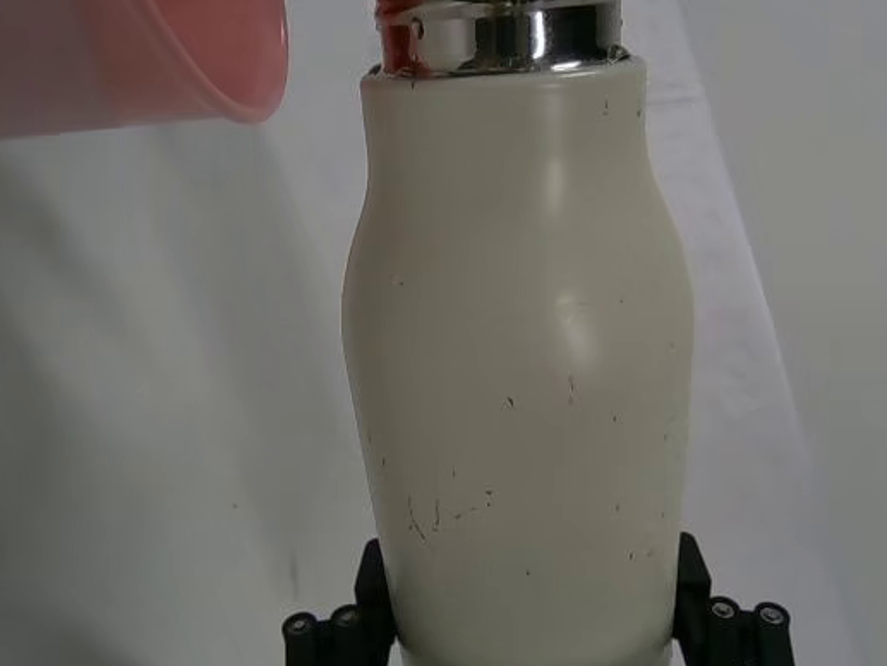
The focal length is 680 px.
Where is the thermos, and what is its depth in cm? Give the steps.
Position in the image: (527, 412)
Endpoints: (342, 299), (692, 299)
Size in pixels = 692 - 342 = 350 px
Physical size: about 6.1 cm
Depth = focal length * physical size / size in pixels = 680 * 6.1 / 350 = 11.9 cm
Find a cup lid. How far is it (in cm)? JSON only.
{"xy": [122, 19], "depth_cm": 8.8}
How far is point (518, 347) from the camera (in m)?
0.105
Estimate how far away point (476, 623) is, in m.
0.133
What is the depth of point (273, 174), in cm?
34.2
